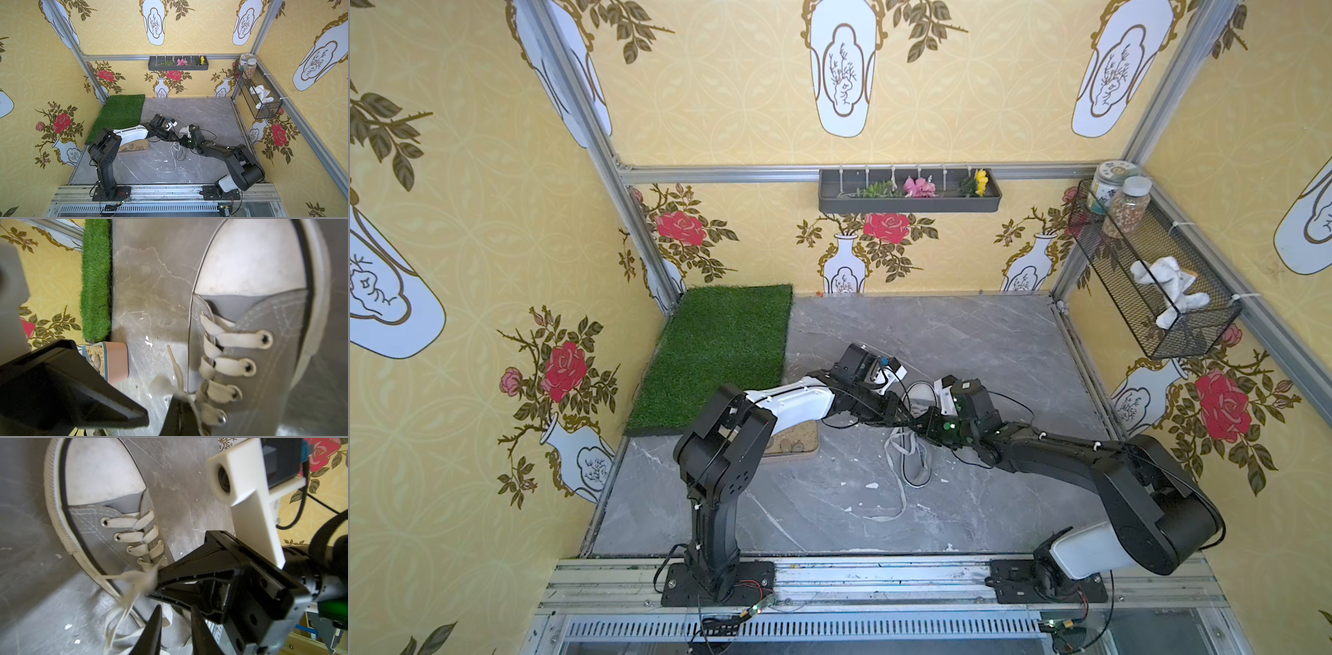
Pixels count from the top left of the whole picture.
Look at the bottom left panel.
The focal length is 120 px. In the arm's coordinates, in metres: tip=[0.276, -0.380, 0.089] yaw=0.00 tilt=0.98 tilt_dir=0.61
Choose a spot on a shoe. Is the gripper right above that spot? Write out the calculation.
Shoe: pixel (105, 528)
Going straight down, the gripper lands at: (153, 602)
Gap right in the picture ≈ -0.033 m
Gap up in the picture ≈ 0.063 m
Picture right, in the arm's axes = (cos(yaw), sin(yaw)) = (cos(0.00), sin(0.00)) = (1.000, 0.000)
Picture up, in the arm's axes = (-sin(yaw), cos(yaw)) = (0.000, 1.000)
Move = gap right × picture right + gap up × picture up = -0.033 × (1.000, 0.000) + 0.063 × (0.000, 1.000) = (-0.033, 0.063) m
Target = tip + move = (0.276, -0.380) + (-0.033, 0.063) = (0.243, -0.317) m
Distance to move = √((-0.033)² + 0.063²) = 0.071 m
Lined up (within 0.02 m)? 0.071 ≥ 0.02, so no
